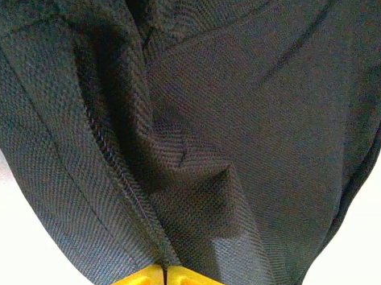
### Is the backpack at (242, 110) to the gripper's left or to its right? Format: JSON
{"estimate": "right"}

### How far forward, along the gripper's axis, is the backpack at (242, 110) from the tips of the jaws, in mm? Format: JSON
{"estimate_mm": 86}

